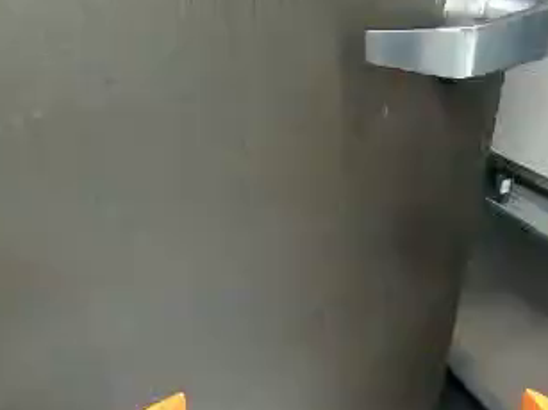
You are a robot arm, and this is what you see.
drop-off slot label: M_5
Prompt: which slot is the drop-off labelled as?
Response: The drop-off slot is labelled M_5.

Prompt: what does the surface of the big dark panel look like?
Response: It's mostly plain and smooth, with a few faint scuffs and light marks.

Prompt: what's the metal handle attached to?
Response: It's on the big dark grey-brown panel, near its upper right.

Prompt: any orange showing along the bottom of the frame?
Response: Yes, there are orange tips at the bottom edge.

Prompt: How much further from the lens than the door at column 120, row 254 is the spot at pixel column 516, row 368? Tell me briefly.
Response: Estimated 74.1 cm.

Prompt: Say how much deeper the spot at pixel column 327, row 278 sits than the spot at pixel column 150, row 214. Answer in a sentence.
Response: The spot at pixel column 327, row 278 is 9.3 cm farther back.

